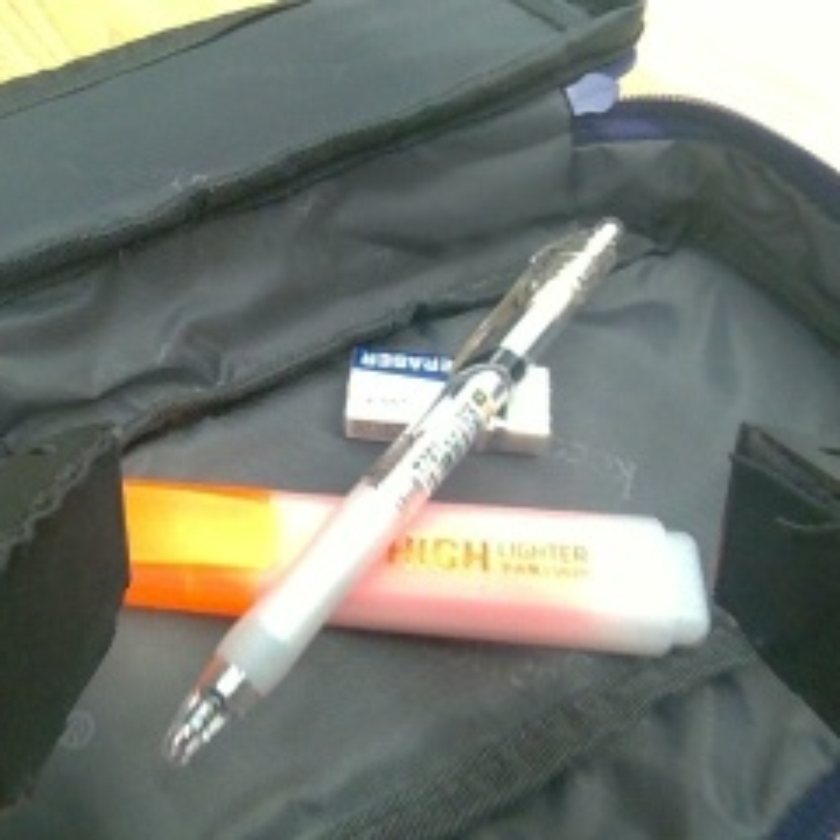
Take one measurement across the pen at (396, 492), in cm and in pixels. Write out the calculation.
Physical span ≈ 1.1 cm
Endpoints: (369, 470), (418, 510)
Apparent span = √((418 - 369)² + (510 - 470)²) = 63 px
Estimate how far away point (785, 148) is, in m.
0.165
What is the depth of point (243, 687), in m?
0.118
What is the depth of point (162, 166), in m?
0.175
